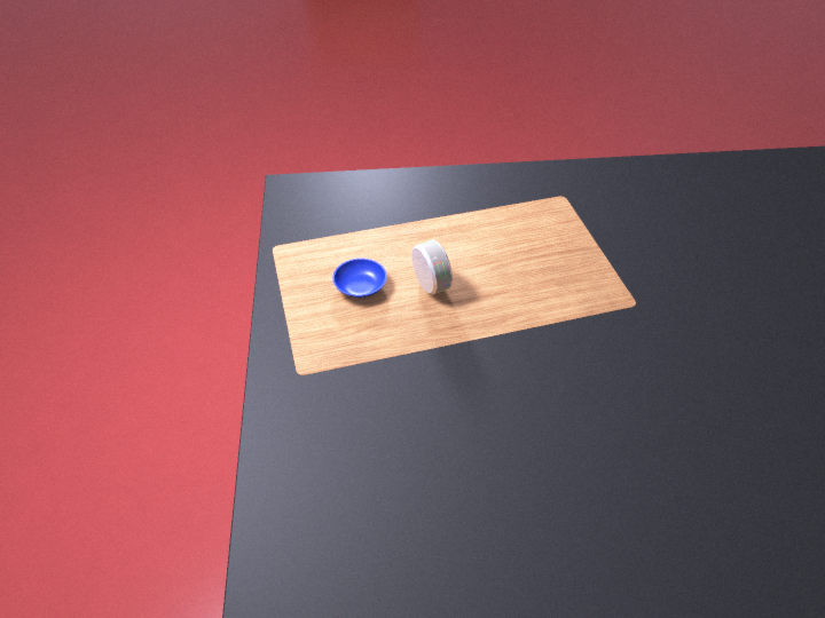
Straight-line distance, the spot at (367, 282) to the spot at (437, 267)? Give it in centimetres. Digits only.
14

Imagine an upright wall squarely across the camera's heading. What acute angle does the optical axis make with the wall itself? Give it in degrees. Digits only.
43

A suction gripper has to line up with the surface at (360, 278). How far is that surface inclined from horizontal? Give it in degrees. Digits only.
3

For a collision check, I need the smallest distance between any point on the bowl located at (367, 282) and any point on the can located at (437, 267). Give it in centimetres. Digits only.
5

